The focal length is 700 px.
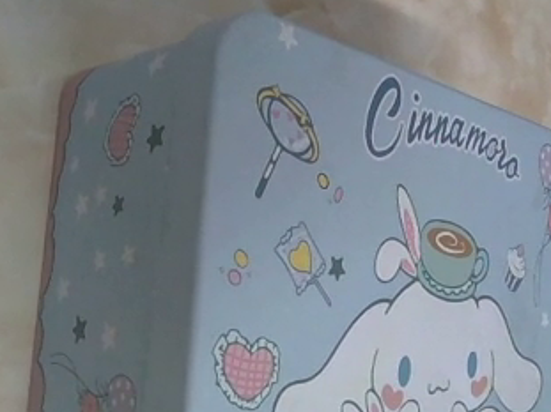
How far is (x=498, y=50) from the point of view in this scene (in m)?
0.377

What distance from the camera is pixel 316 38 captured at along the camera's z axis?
166mm

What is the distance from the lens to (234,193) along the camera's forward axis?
0.487 feet

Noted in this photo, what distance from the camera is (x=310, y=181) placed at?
16.4 centimetres

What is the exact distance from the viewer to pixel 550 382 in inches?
9.78

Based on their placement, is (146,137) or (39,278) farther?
(39,278)

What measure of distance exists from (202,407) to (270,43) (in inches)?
3.13

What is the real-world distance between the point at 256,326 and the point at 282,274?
1.3 cm

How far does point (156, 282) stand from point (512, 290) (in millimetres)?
131

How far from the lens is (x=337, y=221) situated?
0.170 metres

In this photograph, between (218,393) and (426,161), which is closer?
(218,393)

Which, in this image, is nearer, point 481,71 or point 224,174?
point 224,174

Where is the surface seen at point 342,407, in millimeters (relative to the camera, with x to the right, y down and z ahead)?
(17, 49, 171)

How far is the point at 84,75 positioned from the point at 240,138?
0.239ft

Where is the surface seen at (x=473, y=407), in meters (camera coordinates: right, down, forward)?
(0.061, 0.062, 0.213)

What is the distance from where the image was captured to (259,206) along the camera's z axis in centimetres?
15.3

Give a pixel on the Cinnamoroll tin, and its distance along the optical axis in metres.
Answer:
(305, 289), 0.163 metres

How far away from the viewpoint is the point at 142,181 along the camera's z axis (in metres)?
0.164
